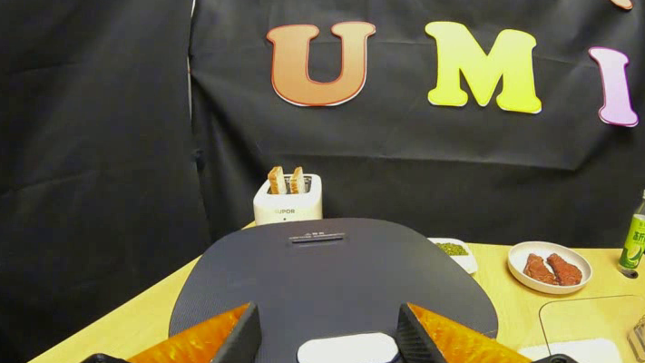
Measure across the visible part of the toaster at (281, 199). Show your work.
Physical span ≈ 12.7 cm
Edges: (253, 202), (321, 195)
Span in pixels = √((321 - 253)² + (202 - 195)²) = 68 px
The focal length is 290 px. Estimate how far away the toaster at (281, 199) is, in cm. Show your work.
Distance from the camera = focal length · physical span / span in pixels = 290 · 12.7 / 68 = 54.2 cm
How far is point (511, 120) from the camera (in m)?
0.682
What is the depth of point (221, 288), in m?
0.184
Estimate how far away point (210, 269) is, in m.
0.208
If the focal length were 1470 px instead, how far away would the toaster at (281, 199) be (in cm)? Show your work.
Distance from the camera = focal length · physical span / span in pixels = 1470 · 12.7 / 68 = 274.5 cm
